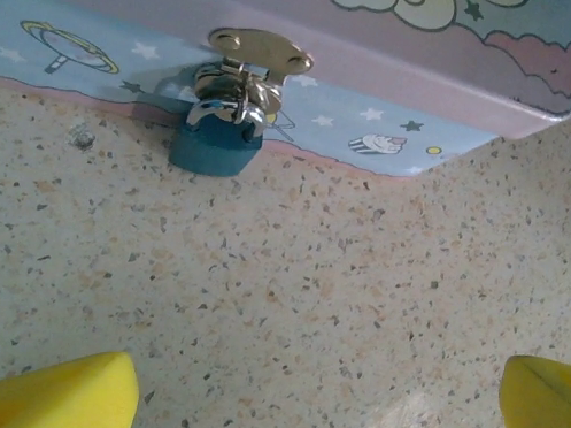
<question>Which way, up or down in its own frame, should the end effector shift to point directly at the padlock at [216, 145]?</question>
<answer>Up</answer>
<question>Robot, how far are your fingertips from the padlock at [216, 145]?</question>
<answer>71 millimetres</answer>
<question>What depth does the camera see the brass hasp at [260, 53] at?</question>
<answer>98 millimetres</answer>
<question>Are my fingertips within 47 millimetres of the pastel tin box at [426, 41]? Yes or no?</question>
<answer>No</answer>
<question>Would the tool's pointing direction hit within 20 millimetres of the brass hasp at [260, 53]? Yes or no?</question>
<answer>No</answer>
